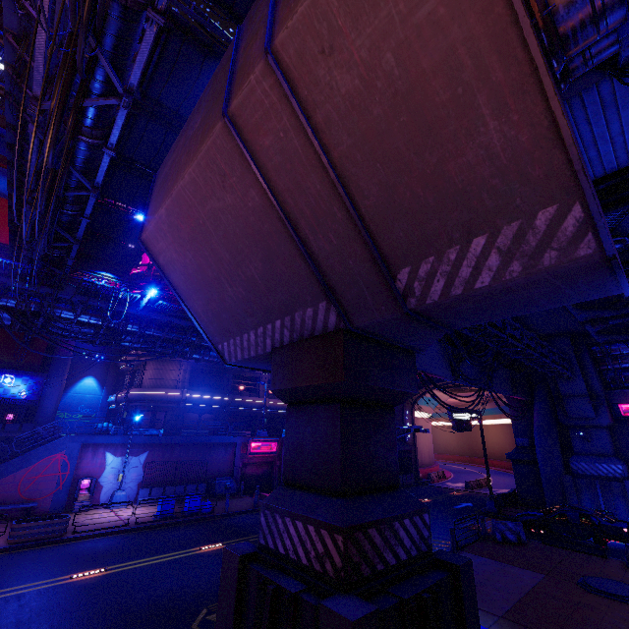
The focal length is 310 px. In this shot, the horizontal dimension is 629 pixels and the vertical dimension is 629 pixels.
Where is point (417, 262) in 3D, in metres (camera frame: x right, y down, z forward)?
(1.73, -0.87, 5.30)

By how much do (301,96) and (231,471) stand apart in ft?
99.6

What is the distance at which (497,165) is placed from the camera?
13.3ft

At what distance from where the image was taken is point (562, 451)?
2542cm

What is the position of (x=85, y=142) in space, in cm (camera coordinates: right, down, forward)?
(-767, -573, 1052)

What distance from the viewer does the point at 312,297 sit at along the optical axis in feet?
23.1

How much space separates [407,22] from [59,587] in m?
18.5

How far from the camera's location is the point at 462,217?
4.59 m

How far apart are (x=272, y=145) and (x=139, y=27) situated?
5.78m

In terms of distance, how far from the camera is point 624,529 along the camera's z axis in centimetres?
1585

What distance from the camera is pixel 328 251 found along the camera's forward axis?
6184 millimetres

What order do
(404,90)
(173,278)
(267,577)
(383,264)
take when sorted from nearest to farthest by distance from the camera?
(404,90) < (383,264) < (267,577) < (173,278)

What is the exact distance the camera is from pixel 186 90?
1371 cm

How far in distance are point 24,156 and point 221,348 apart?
16.7 metres

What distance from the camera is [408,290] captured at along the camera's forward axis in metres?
5.65

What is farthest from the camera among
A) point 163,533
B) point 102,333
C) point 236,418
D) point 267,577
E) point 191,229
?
point 236,418

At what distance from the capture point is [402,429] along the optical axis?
3922 centimetres

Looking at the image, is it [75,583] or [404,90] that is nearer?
[404,90]

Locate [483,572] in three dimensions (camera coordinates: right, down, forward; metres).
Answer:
(6.96, 10.66, 12.99)

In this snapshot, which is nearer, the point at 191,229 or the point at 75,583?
the point at 191,229

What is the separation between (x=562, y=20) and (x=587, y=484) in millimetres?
28665

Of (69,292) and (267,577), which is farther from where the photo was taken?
(69,292)

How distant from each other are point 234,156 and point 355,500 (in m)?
7.43
